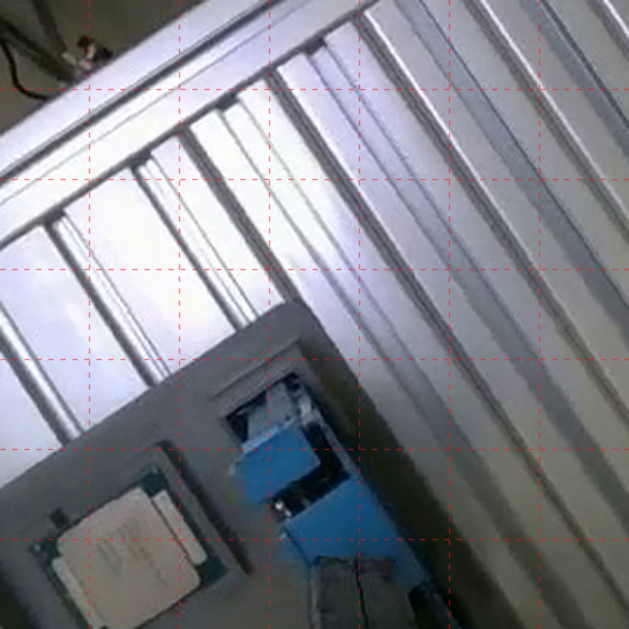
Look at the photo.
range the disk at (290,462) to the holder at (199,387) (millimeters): 161
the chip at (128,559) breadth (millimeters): 48
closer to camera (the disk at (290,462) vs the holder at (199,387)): disk
